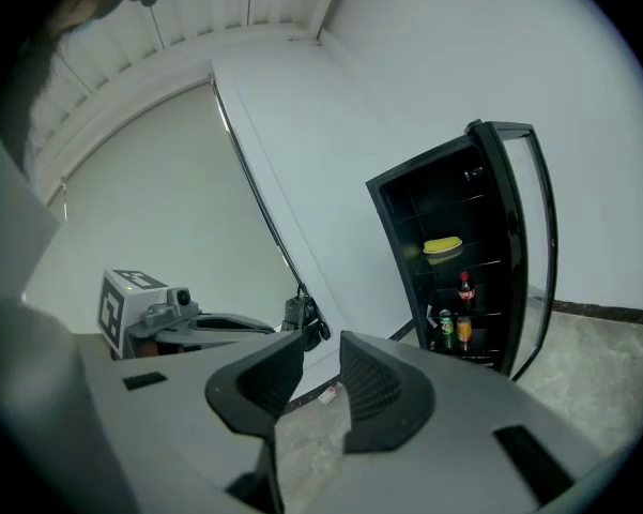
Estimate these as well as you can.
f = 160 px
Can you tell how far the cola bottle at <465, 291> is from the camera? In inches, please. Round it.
19 inches.
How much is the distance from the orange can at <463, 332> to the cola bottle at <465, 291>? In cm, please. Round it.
24 centimeters.
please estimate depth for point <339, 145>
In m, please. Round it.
0.89 meters.
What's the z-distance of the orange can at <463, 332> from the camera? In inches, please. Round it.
21 inches.
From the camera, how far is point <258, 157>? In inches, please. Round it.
31 inches.
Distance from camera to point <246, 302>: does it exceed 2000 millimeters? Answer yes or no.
No.
